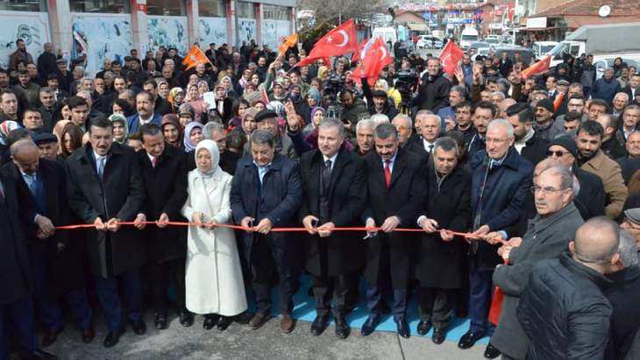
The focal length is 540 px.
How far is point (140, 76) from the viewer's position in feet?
36.7

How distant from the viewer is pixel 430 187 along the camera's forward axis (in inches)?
180

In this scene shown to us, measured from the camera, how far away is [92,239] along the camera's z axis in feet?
15.1

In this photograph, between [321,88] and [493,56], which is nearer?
[321,88]

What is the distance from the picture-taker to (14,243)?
12.9 feet

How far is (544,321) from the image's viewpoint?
2.60 metres

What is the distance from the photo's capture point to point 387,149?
177 inches

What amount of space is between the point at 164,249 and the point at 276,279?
115cm

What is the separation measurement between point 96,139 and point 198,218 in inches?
42.1

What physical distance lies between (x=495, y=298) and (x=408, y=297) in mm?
1693

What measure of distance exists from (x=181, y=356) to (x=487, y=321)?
2667 mm

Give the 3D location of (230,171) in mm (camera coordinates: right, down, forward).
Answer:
(-885, -86, 5289)

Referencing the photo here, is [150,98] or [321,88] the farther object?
[321,88]

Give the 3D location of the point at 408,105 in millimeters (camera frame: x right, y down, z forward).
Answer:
(1531, -1295, 9336)

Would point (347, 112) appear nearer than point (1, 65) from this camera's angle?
Yes

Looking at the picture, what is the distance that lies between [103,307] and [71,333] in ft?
1.41

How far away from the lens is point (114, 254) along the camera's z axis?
4.59 meters

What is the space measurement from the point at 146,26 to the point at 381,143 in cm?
1678

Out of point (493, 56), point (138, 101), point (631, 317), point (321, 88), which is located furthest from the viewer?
point (493, 56)

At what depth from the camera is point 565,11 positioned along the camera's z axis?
4444 centimetres

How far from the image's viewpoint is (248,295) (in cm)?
561

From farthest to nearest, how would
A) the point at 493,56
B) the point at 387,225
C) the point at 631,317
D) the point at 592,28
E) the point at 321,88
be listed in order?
the point at 592,28
the point at 493,56
the point at 321,88
the point at 387,225
the point at 631,317

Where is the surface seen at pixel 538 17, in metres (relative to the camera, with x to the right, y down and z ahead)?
(19.00, -14.09, 46.66)
